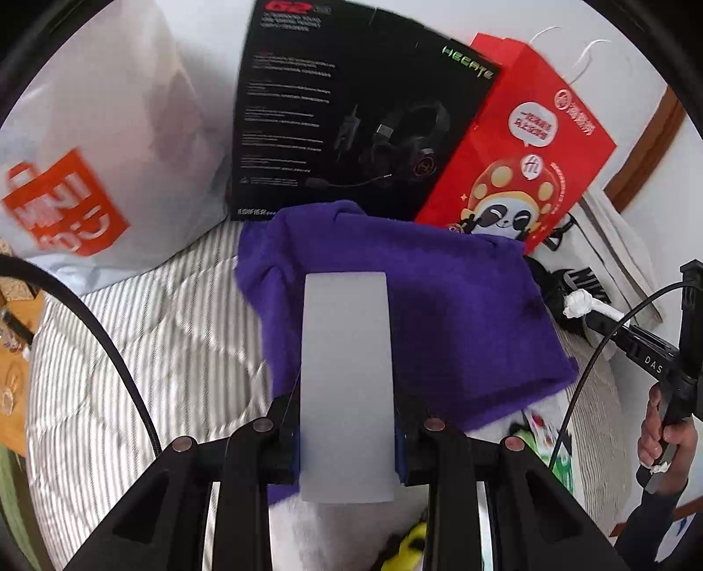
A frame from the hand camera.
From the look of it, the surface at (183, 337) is 19.0 centimetres from the camera.
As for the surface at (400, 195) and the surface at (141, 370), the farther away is the surface at (400, 195).
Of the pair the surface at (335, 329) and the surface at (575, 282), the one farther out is the surface at (575, 282).
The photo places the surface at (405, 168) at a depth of 24.2 centimetres.
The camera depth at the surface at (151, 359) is 17.2 centimetres.
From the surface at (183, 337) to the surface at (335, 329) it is 15.7 centimetres.
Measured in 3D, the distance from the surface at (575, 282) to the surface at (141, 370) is 56.4 centimetres.
